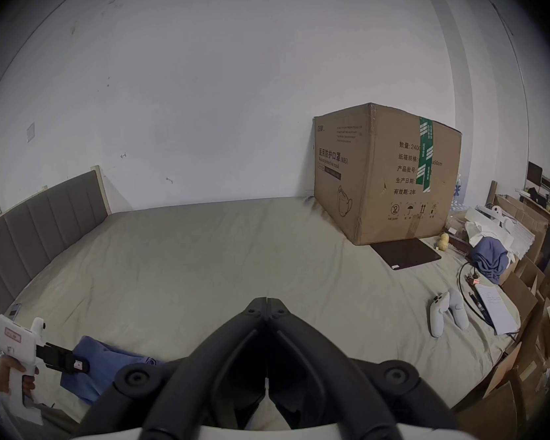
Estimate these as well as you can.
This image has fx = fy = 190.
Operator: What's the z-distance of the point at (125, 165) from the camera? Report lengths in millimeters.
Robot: ~958 millimeters.
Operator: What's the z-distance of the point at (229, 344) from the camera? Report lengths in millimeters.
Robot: ~65 millimeters.
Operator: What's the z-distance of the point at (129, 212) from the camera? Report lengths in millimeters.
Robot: ~1049 millimeters.
